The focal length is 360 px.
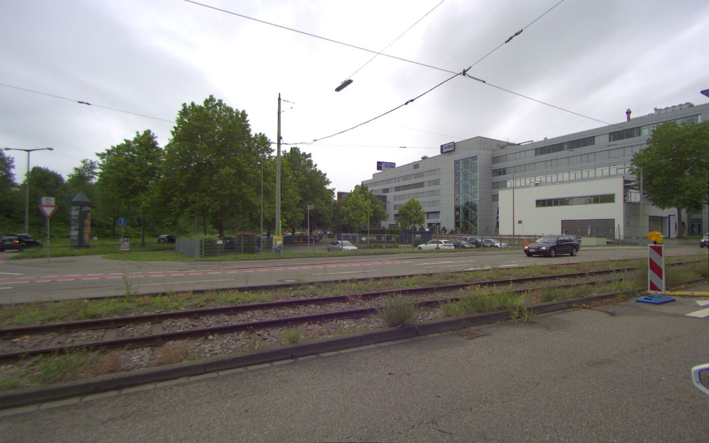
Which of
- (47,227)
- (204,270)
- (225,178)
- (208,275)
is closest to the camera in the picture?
(208,275)

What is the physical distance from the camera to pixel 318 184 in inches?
2709

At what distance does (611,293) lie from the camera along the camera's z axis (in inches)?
338

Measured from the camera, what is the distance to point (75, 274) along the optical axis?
536 inches

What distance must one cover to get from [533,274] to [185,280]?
11.6 metres

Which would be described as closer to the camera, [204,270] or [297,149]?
[204,270]

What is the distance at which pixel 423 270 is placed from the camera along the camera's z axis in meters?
14.8

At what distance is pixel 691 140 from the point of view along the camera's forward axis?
50.8 m

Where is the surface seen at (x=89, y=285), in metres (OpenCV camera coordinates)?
(-7.88, 1.72, 10.70)

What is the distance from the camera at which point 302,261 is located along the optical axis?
19.5 meters

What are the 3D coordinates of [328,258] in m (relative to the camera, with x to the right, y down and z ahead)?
(-1.72, 1.93, 21.46)

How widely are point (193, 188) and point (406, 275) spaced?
30962 millimetres

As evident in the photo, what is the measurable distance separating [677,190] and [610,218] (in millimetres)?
10878

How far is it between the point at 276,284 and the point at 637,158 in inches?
2528

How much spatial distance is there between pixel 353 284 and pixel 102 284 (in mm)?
7434

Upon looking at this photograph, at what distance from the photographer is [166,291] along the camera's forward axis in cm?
853

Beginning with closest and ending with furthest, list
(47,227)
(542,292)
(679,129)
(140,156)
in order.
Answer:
(542,292) < (140,156) < (679,129) < (47,227)

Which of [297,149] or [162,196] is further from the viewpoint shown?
[297,149]

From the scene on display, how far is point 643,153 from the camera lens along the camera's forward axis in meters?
57.1

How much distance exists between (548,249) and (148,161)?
129 feet

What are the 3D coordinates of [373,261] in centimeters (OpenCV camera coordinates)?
(87, 191, 1921)

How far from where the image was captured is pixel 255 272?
46.8ft

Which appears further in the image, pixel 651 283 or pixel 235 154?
pixel 235 154
